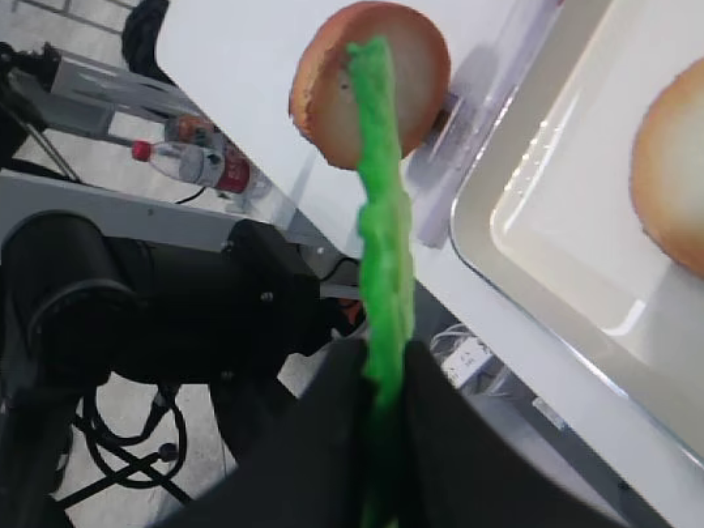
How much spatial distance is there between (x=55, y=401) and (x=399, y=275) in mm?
391

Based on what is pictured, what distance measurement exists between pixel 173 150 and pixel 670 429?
997 mm

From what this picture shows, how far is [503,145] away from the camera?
1.090 ft

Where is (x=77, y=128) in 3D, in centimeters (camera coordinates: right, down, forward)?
(-59.1, -29.3, 141.1)

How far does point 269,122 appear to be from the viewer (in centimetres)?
52.6

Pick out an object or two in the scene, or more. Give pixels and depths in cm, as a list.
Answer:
- lettuce (384, 218): 11.1 cm

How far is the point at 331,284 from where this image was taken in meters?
1.486

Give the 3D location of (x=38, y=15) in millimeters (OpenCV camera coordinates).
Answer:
(-1347, -1073, 2813)

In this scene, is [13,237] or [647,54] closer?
[647,54]

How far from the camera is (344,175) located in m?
0.452

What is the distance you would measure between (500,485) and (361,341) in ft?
0.161

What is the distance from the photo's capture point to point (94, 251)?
41.4 centimetres

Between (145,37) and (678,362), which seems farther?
(145,37)

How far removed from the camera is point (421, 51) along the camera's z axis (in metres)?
0.349

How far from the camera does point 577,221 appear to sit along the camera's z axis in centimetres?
31.3

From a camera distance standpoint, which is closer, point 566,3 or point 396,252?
point 396,252

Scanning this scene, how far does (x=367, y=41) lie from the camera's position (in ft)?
1.069

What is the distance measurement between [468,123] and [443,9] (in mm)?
86
